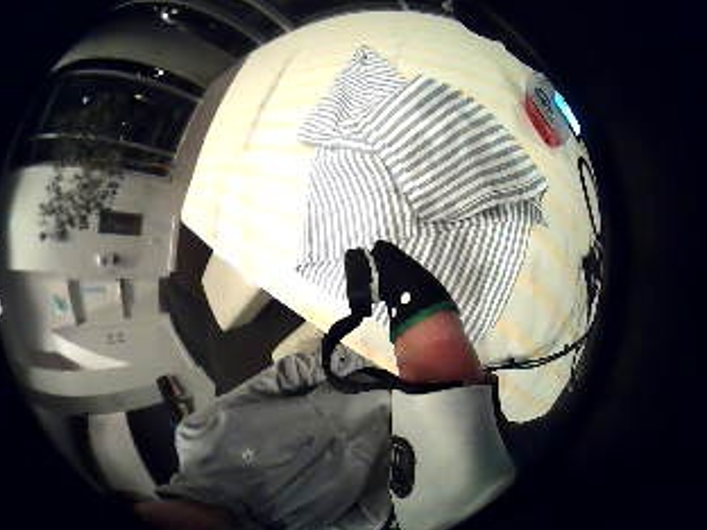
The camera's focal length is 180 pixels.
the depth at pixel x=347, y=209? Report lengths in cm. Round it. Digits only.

24

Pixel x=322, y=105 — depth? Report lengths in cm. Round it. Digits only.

25

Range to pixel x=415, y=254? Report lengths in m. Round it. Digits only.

0.22

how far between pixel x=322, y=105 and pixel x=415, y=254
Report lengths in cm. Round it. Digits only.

31

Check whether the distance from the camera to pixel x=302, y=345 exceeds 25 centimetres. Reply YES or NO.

YES

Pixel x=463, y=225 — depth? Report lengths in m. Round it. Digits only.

0.20

